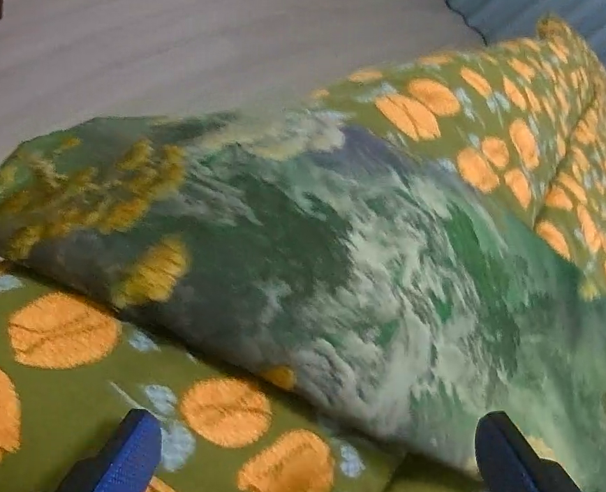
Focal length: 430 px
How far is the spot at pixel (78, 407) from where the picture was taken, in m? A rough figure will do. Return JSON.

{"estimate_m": 0.12}

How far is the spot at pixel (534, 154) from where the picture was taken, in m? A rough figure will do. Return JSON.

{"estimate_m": 0.35}

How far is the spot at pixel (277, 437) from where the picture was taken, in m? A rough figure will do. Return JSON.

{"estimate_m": 0.15}

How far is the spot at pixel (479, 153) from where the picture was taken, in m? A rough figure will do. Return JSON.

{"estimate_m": 0.29}

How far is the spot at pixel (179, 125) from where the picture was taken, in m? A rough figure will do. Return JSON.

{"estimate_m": 0.21}

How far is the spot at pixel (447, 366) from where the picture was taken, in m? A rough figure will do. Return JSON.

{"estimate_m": 0.16}

